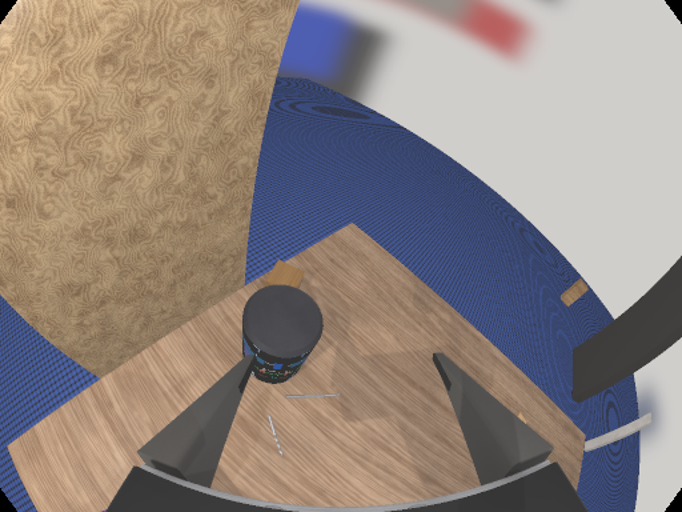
[request] Looking at this photo, what's the depth of the surface at (485, 247) in cm?
[reply] ~221.5 cm
[request] How far does the camera sit from the surface at (143, 352) in cm?
[reply] ~23.0 cm
[request] Given 10 cm, is the can at (280, 331) nearer the camera than that? (yes/no)
[reply] no
[request] What depth does the camera see the cube at (285, 275) at in cm?
[reply] ~33.3 cm
[request] Can you measure the surface at (533, 367) to the can at (280, 331) in cm?
[reply] ~201.8 cm
[request] Need the farther of the surface at (275, 326) and the surface at (176, 76) from the camera.
[reply] the surface at (176, 76)
[request] For this image, determine the depth of the surface at (405, 298). Give it in cm.
[reply] ~43.4 cm
[request] From where this photo was taken, how far away is the surface at (533, 367) in cm?
[reply] ~138.2 cm
